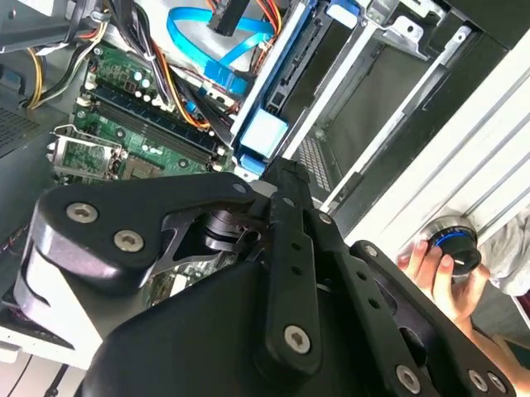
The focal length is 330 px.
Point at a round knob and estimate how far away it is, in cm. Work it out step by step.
Position in the image: (453, 245)
Opposite edges: (437, 218), (475, 267)
Apparent span = sqrt((475 - 437)^2 + (267 - 218)^2) = 62 px
Real span: about 7.5 cm
Depth = focal length * real span / apparent span = 330 * 7.5 / 62 = 39.9 cm
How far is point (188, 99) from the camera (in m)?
0.296
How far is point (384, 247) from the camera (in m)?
0.460
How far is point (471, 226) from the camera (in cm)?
42.9
